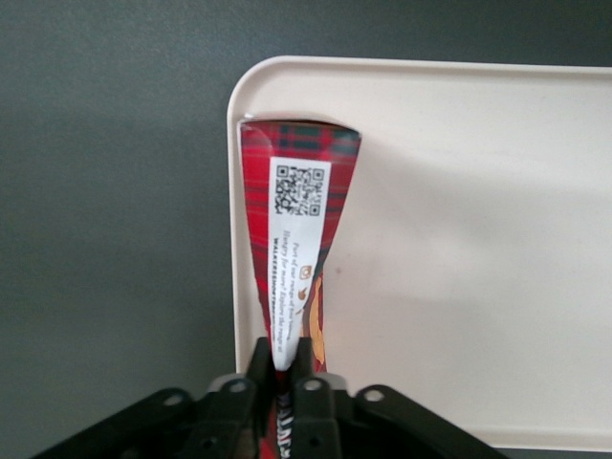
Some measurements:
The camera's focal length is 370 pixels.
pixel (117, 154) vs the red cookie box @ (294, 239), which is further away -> pixel (117, 154)
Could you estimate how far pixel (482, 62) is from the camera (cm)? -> around 21.1 cm
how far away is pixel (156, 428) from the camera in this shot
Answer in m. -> around 0.099 m
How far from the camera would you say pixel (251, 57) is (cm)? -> around 21.3 cm
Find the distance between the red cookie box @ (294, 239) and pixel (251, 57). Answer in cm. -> around 13.7 cm
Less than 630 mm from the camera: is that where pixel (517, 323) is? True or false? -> true
